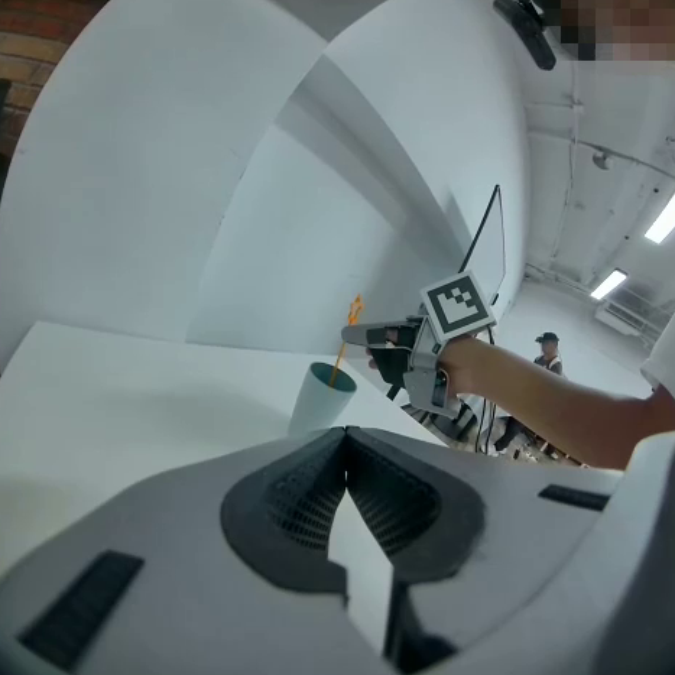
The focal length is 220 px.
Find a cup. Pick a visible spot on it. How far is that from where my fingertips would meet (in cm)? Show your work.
Where the fingertips would meet: at (353, 425), depth ≈ 11.0 cm
Cup: at (318, 405), depth ≈ 29.2 cm
Ahead = object depth - fingertip depth = 29.2 - 11.0 = 18.2 cm
Right of the fingertips ≈ -3.5 cm
Down from the fingertips ≈ 5.8 cm
Distance = √(ahead² + right² + down²) = √(18.2² + (-3.5)² + 5.8²) = 19.4 cm
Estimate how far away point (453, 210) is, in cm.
86.2
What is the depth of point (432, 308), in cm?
22.3
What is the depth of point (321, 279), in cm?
77.6
